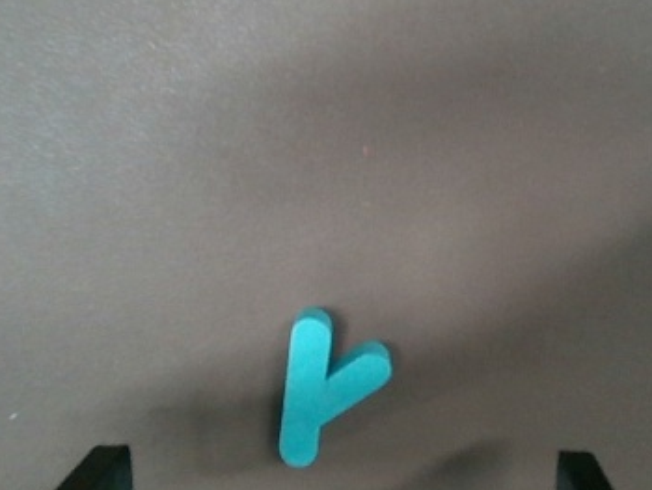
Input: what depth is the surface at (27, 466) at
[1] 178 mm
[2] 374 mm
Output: [1]
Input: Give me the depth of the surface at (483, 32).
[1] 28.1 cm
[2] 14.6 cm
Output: [2]
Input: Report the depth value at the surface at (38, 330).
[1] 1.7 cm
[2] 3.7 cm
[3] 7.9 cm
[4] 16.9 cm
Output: [4]
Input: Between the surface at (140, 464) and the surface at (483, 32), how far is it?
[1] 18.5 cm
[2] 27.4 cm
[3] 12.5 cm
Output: [3]
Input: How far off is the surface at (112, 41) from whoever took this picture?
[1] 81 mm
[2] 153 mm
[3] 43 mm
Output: [2]
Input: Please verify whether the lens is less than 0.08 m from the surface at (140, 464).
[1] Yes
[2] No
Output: [2]
